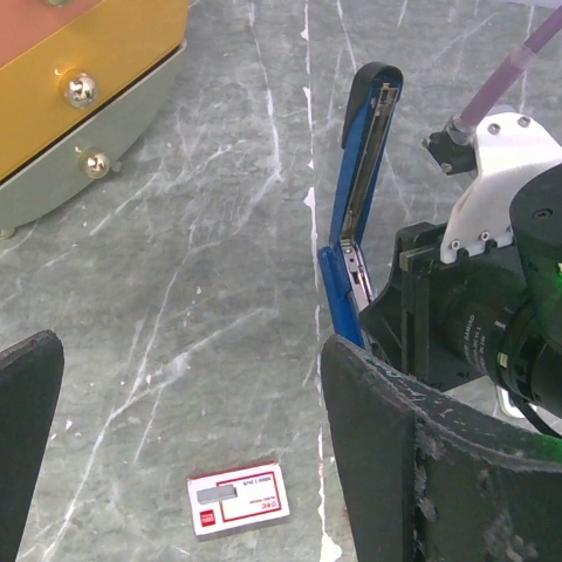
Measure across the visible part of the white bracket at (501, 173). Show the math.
Real span ≈ 8.2 cm
Opposite edges: (447, 263), (534, 121)
Span in pixels = √((534 − 447)² + (263 − 121)²) = 167 px
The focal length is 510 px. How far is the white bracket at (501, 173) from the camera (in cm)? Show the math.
Distance from the camera = focal length × real span / span in pixels = 510 × 8.2 / 167 = 25.0 cm
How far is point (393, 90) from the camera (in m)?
0.339
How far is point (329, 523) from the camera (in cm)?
37.4
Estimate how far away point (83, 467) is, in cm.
36.6
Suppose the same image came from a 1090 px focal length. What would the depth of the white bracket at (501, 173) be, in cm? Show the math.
Distance from the camera = focal length × real span / span in pixels = 1090 × 8.2 / 167 = 53.5 cm
